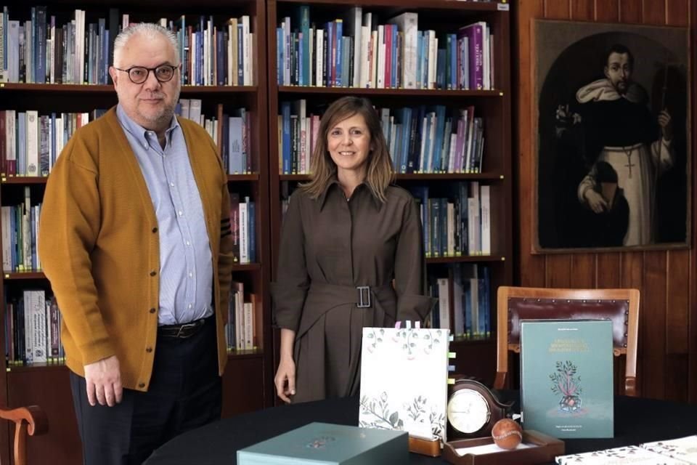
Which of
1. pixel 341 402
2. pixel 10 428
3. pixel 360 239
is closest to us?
pixel 341 402

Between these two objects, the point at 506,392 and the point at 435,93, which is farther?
the point at 435,93

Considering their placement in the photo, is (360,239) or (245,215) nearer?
(360,239)

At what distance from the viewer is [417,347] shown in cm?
201

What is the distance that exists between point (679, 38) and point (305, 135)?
1.84m

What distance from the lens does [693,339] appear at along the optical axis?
4387 mm

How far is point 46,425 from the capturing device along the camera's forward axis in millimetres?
2330

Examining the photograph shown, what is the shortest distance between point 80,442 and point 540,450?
2.25m

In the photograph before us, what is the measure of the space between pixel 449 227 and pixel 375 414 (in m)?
2.16

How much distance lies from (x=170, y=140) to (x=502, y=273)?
1930 millimetres

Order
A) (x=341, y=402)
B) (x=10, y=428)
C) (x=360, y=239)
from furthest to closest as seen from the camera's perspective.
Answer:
1. (x=10, y=428)
2. (x=360, y=239)
3. (x=341, y=402)

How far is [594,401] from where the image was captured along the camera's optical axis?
6.79ft

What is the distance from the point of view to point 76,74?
3.56m

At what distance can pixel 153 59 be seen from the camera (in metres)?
2.56

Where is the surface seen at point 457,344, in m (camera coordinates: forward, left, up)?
(4.03, -0.48, -0.50)

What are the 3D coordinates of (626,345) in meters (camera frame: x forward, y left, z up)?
(2.94, -0.90, -0.36)

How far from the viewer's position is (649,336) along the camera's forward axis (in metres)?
4.33

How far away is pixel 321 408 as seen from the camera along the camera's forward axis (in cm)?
232

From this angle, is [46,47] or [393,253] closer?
[393,253]

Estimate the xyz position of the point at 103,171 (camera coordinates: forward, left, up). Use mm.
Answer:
(2496, 671, 166)

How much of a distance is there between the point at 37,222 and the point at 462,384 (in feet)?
7.27

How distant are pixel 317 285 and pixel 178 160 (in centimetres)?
62

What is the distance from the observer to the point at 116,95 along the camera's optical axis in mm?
3824
